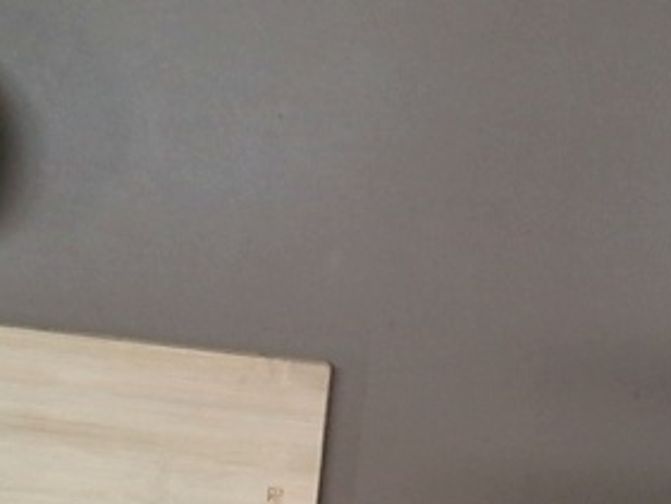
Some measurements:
dist the surface at (x=469, y=419) to the surface at (x=273, y=146) ... 0.214 metres
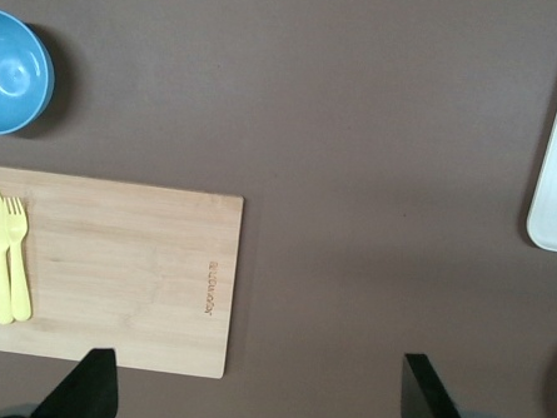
dist the surface at (x=8, y=0) to the surface at (x=179, y=99) ... 0.228 metres
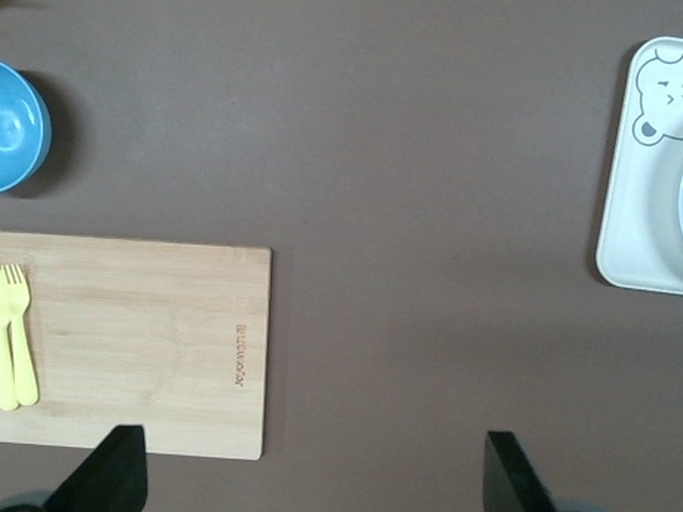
dist the surface at (x=132, y=383) to the surface at (x=128, y=431) ... 0.532 metres
